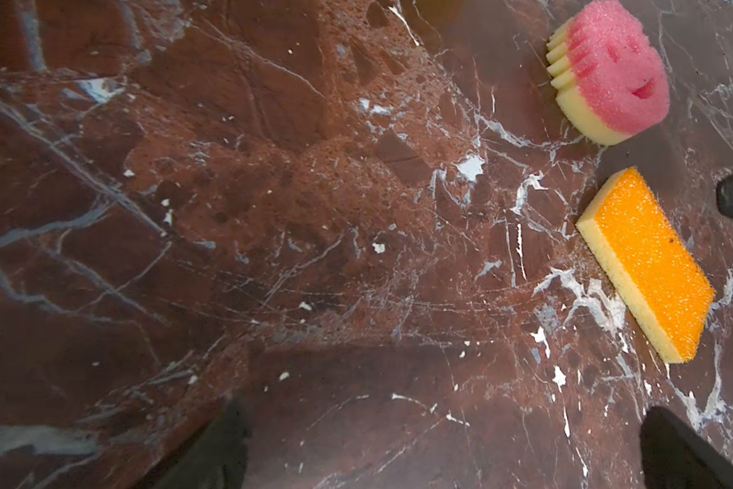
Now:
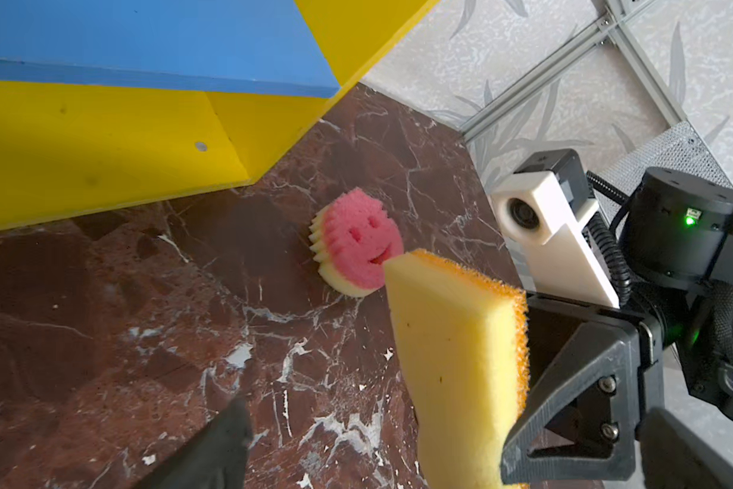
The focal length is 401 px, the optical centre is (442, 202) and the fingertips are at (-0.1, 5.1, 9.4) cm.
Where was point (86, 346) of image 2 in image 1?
[318, 103]
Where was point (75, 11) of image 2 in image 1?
out of view
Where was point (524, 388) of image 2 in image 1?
out of view
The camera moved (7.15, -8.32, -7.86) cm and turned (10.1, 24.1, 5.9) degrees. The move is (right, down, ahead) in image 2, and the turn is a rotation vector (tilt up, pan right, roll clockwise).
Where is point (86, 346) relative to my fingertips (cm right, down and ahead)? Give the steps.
Match in image 1: (318, 103)
Lens distortion: small, but non-square pixels can throw off triangulation
Estimated depth ≈ 23.9 cm
Right of the camera ≈ -21.3 cm
Down from the camera ≈ 8.0 cm
Offset = (right, down, depth) − fingertips = (-21.3, 8.0, 23.9) − (-0.1, 5.1, 9.4) = (-21.2, 2.9, 14.5) cm
Would closing now pinch that exact spot? no
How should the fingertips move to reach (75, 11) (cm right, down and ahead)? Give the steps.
Match in image 1: out of view, so can't triangulate
Estimated depth ≈ 17.5 cm
Right of the camera ≈ -16.1 cm
Down from the camera ≈ -7.8 cm
Offset = (right, down, depth) − fingertips = (-16.1, -7.8, 17.5) − (-0.1, 5.1, 9.4) = (-16.0, -12.9, 8.1) cm
Would closing now pinch that exact spot? no
